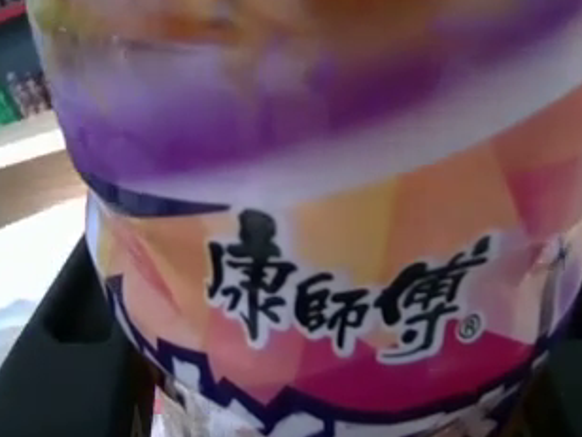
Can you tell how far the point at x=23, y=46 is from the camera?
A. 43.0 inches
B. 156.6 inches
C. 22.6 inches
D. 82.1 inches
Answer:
D. 82.1 inches
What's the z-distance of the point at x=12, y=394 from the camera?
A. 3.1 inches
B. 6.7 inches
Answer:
A. 3.1 inches
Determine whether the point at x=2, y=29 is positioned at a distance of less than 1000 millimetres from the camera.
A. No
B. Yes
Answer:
A. No
